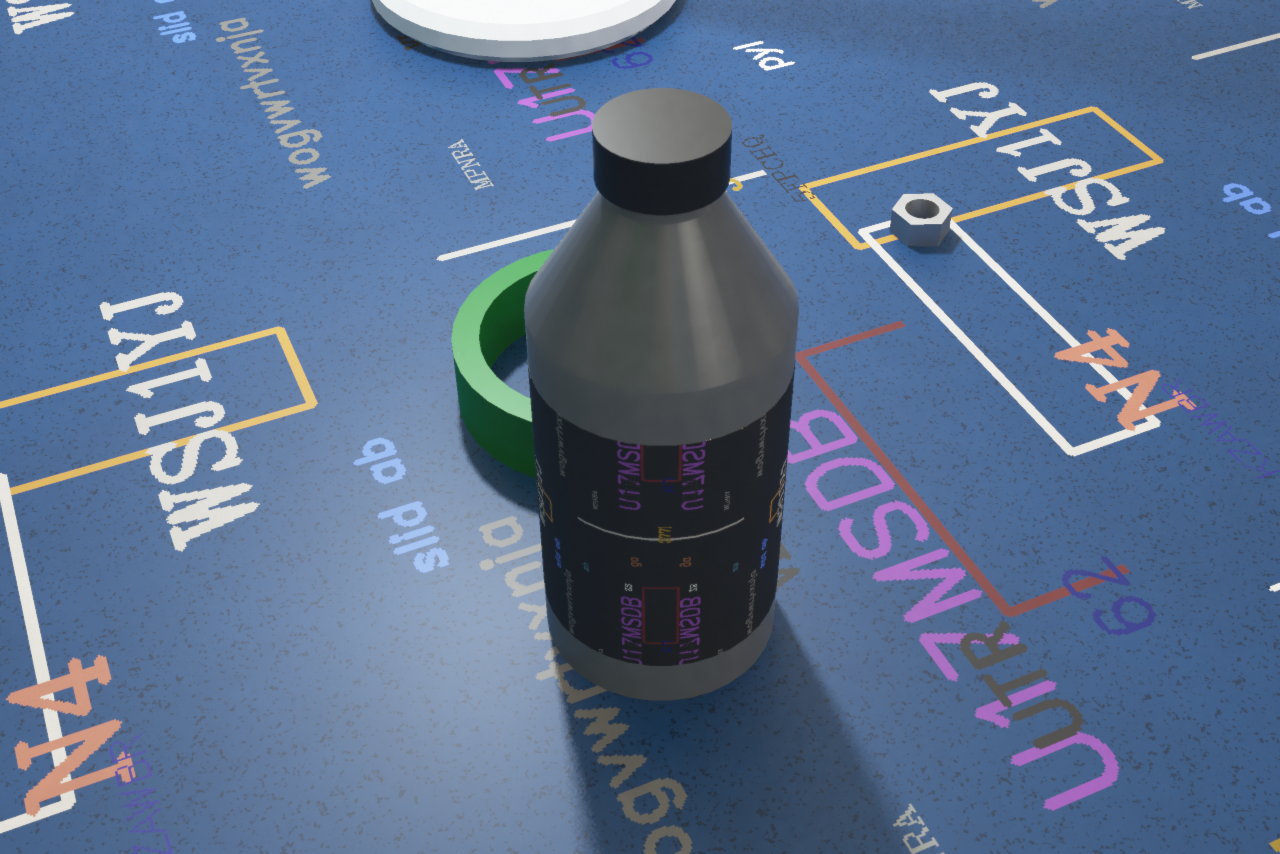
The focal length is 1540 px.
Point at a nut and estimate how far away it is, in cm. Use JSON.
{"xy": [920, 220], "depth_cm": 55.7}
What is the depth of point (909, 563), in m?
0.449
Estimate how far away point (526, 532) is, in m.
0.459
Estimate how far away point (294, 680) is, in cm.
41.9
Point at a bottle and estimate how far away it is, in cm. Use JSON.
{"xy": [661, 409], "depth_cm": 34.1}
